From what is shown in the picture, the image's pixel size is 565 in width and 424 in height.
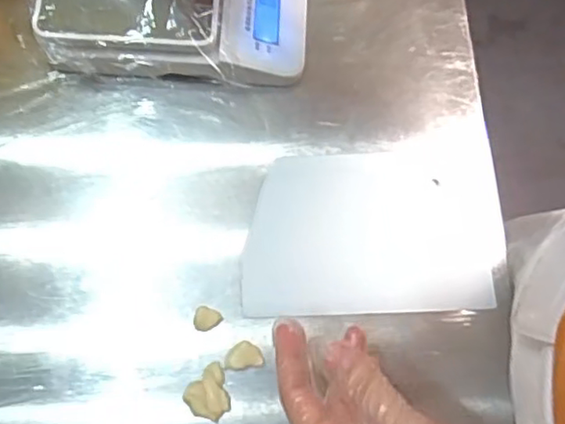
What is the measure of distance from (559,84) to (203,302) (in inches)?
58.47

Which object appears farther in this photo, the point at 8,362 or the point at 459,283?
the point at 459,283

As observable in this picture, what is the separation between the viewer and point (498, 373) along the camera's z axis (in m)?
0.492

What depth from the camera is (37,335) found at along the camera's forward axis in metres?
0.460

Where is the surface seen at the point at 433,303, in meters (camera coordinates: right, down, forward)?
(0.114, 0.069, 0.496)

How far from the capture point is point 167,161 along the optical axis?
49.3 cm

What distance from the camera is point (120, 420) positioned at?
45.6cm

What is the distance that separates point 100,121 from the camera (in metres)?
0.486

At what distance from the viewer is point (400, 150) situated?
522 millimetres

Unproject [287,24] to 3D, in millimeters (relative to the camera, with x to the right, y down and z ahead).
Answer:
(4, -161, 530)

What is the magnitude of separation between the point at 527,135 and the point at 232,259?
135.2 centimetres

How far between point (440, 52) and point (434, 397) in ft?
0.940

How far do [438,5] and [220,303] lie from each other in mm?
337

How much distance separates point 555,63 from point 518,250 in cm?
133.7

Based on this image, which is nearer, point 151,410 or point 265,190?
point 151,410

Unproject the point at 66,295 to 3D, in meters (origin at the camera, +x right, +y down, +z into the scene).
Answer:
(-0.165, 0.063, 0.467)

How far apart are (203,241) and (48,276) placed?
122mm

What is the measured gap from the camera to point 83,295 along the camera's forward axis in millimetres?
468

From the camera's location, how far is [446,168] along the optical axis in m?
0.521

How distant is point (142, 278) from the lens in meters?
0.476
